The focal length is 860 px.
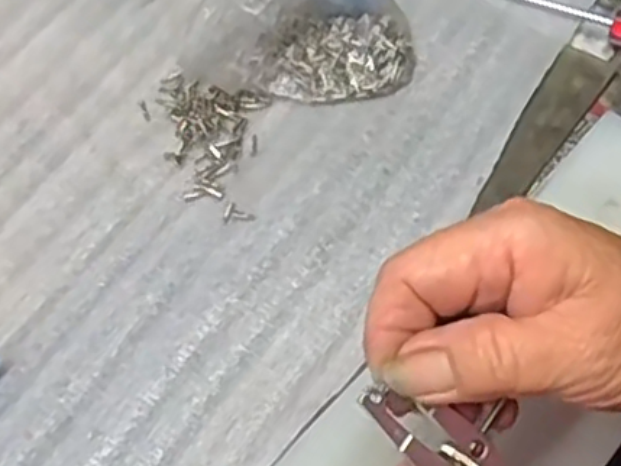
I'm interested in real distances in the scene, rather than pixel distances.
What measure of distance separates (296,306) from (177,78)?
0.437 ft

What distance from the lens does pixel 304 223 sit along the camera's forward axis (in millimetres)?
376

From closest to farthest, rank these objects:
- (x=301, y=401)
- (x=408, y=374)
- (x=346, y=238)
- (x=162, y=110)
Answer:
(x=408, y=374)
(x=301, y=401)
(x=346, y=238)
(x=162, y=110)

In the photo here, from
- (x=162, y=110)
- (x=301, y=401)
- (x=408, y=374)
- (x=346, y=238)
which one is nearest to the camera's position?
(x=408, y=374)

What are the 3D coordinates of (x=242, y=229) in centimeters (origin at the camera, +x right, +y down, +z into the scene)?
(-2.9, -0.1, 37.7)

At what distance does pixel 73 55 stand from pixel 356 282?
0.619 feet

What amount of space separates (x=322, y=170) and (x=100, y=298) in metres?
0.110

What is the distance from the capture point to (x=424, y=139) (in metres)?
0.390

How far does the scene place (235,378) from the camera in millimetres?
347

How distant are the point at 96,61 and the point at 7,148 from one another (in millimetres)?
60

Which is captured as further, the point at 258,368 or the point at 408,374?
the point at 258,368

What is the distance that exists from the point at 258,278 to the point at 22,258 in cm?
10.4

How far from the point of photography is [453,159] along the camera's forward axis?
381 mm

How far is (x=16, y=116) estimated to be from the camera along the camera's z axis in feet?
1.382

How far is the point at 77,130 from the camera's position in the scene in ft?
1.358

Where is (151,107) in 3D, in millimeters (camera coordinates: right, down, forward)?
(-74, -59, 414)

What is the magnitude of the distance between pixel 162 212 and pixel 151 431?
0.325 ft

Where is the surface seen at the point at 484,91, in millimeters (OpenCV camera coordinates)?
(81, -66, 396)

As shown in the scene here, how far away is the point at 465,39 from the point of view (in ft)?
1.349

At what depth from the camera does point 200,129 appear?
0.405m

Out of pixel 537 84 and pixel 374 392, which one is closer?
pixel 374 392

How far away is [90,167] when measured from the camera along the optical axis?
1.323 ft
